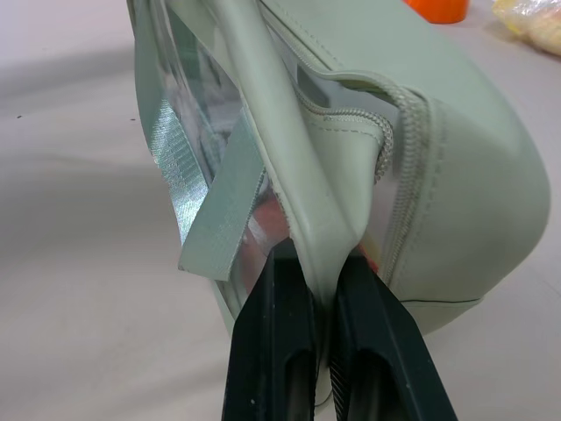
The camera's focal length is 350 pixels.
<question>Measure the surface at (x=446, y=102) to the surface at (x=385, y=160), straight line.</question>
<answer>19 mm.</answer>
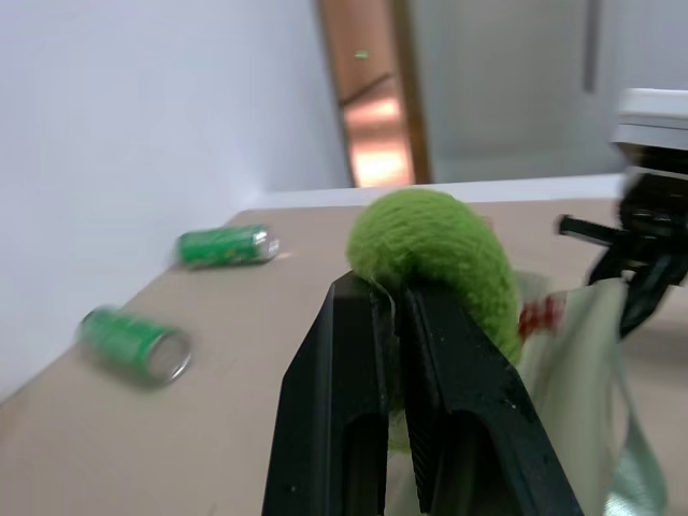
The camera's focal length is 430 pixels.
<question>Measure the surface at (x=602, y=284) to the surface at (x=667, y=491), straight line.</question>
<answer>151 mm.</answer>
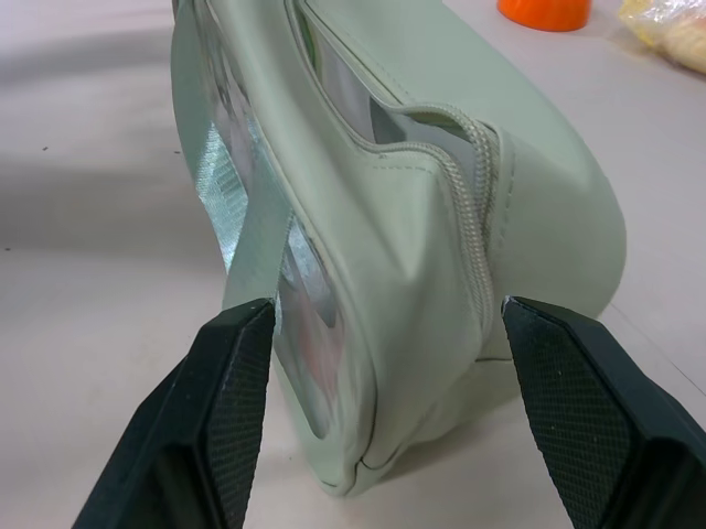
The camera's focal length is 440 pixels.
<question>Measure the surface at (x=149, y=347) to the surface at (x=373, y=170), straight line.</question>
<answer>169 mm.</answer>
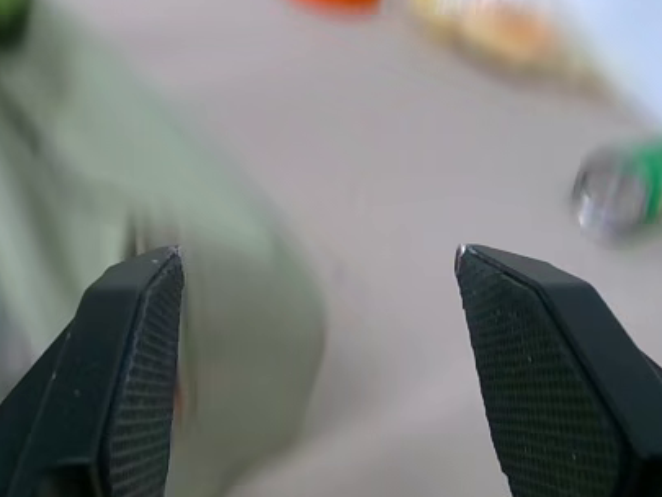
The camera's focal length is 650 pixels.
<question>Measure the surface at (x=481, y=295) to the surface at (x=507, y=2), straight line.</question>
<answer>530 mm.</answer>
